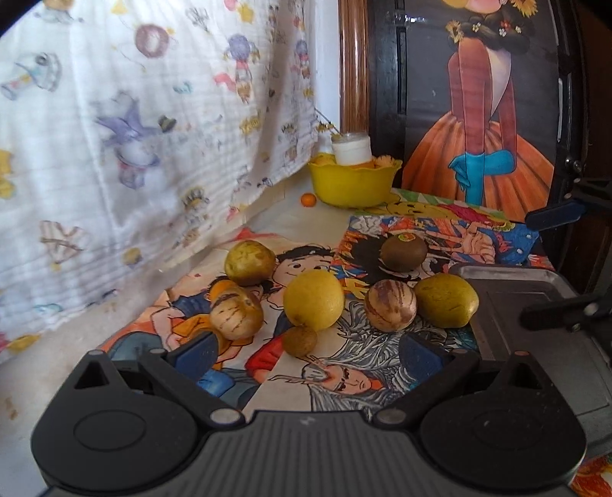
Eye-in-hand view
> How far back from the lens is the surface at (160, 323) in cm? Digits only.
25.7
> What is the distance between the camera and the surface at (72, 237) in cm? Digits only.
13.7
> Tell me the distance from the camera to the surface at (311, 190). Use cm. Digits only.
66.2
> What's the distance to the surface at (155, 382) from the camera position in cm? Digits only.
7.3
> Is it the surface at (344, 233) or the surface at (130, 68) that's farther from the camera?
surface at (344, 233)
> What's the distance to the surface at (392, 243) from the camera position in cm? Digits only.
35.4
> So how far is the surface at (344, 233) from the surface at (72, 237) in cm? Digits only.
41.5
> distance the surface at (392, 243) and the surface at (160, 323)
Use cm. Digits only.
28.9
